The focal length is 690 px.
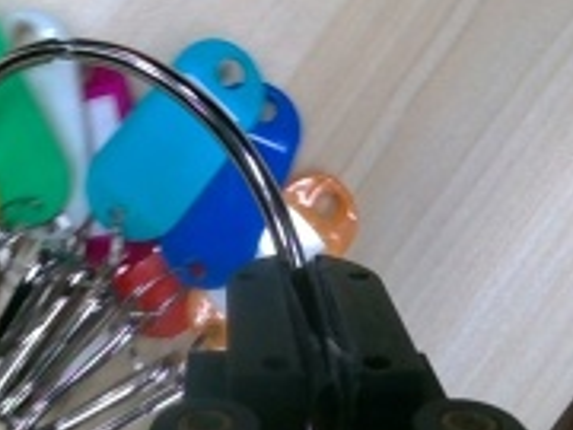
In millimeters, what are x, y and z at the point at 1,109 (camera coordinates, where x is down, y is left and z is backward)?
(-22, 59, -141)

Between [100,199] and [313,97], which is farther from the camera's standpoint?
[313,97]

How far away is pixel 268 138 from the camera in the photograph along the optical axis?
156mm

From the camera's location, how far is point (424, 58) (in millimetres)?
170

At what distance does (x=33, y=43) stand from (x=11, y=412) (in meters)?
0.082

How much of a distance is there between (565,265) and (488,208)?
26 mm

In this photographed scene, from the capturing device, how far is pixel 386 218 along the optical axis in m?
0.170

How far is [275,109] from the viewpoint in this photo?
0.157 meters

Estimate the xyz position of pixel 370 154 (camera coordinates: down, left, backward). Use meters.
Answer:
(-0.014, -0.020, -0.168)

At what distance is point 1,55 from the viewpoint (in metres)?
0.141

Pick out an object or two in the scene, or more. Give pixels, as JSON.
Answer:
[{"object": "wire ring", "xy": [100, 65]}]

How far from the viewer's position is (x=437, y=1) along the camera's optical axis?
169 millimetres

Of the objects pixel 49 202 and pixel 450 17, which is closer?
pixel 49 202

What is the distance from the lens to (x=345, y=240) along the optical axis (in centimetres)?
16.7

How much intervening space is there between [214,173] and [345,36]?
0.047 meters

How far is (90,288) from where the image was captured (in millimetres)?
149

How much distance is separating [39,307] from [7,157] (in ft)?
0.108
